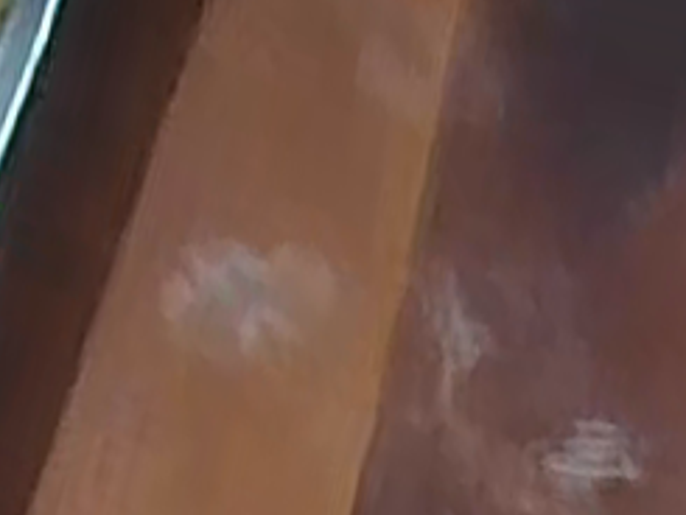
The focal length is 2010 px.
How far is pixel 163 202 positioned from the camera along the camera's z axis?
21.17 inches

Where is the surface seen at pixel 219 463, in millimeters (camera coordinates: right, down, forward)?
(-29, 49, 479)

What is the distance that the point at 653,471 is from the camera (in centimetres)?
47.3

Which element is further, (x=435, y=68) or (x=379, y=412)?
(x=435, y=68)

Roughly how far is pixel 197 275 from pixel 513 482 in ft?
0.321

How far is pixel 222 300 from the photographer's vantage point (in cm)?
50.7

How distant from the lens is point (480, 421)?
0.482 m

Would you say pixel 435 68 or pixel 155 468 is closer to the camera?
pixel 155 468

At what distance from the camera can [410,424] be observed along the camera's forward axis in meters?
0.481

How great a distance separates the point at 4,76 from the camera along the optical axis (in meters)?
0.480

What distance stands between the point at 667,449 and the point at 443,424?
0.176 feet

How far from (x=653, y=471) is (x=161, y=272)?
13.5cm

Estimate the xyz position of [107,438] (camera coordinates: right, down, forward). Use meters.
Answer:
(-0.057, 0.043, 0.488)

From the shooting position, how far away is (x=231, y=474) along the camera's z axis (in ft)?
1.562

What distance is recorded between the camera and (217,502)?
1.552 feet

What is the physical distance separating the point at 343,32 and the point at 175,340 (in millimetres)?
118

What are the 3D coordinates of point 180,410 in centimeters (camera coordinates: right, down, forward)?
(-3.9, 3.7, 48.7)

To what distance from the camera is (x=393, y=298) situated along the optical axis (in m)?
0.503

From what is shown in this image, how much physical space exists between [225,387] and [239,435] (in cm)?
1.4
